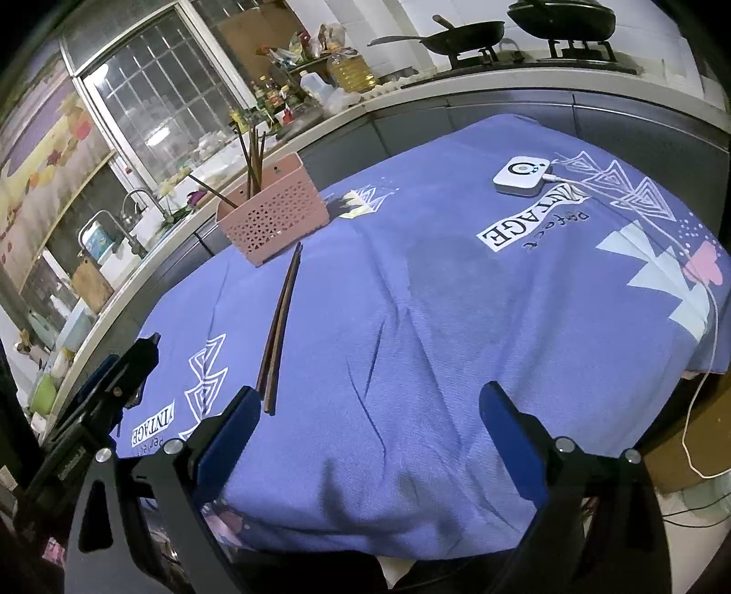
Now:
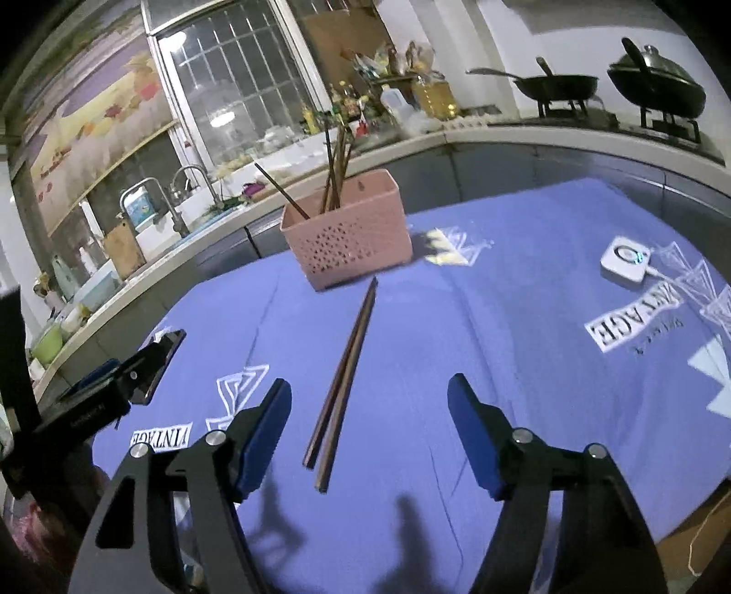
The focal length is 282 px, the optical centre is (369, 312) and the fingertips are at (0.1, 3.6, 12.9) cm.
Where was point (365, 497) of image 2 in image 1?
[302, 409]
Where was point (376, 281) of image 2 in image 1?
[301, 245]
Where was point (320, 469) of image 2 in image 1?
[267, 396]
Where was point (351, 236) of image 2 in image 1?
[273, 213]
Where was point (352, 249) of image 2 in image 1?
[276, 224]
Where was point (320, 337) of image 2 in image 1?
[260, 300]
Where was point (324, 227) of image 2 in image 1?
[249, 212]
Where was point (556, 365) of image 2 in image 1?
[449, 272]
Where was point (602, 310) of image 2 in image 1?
[497, 219]
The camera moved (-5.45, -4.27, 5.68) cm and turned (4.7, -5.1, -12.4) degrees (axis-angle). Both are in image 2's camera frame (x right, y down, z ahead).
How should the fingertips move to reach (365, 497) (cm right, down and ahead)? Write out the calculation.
Match in image 1: (302, 409)
Lens distortion: too large to triangulate
Depth ≈ 17.3 cm
Right of the camera ≈ -0.3 cm
Down from the camera ≈ 13.4 cm
Offset = (right, down, depth) - fingertips = (-0.3, 13.4, 17.3) - (0.1, 3.6, 12.9) = (-0.4, 9.8, 4.4) cm
Would closing now pinch that exact spot? no
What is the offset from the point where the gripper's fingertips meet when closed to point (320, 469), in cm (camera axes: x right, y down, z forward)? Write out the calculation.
Match in image 1: (267, 396)
Lens distortion: too large to triangulate
Depth ≈ 19.6 cm
Right of the camera ≈ -3.9 cm
Down from the camera ≈ 12.4 cm
Offset = (right, down, depth) - fingertips = (-3.9, 12.4, 19.6) - (0.1, 3.6, 12.9) = (-4.0, 8.8, 6.7) cm
Would closing now pinch that exact spot? no
